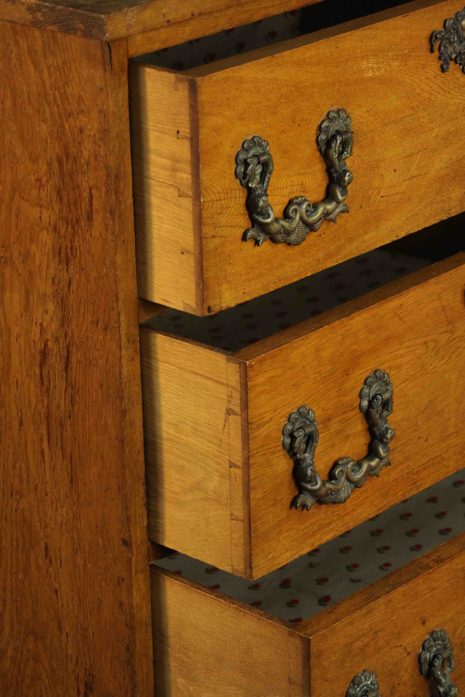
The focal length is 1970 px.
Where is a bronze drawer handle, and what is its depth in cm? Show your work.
Location: (344, 467)
Opposite edges: (295, 506), (392, 390)
Size in the image = √((392 - 295)² + (506 - 390)²) = 151 px
Real size ≈ 12.6 cm
Distance from the camera = focal length · real size / size in the image = 1970 · 12.6 / 151 = 164.4 cm
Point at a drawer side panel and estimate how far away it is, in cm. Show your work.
Location: (165, 188)
Opposite edges: (157, 69), (176, 307)
Size in the image = √((176 - 157)² + (307 - 69)²) = 239 px
Real size ≈ 18.2 cm
Distance from the camera = focal length · real size / size in the image = 1970 · 18.2 / 239 = 150.0 cm
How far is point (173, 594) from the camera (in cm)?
165.4
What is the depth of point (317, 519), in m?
1.64
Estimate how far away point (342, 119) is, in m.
1.56
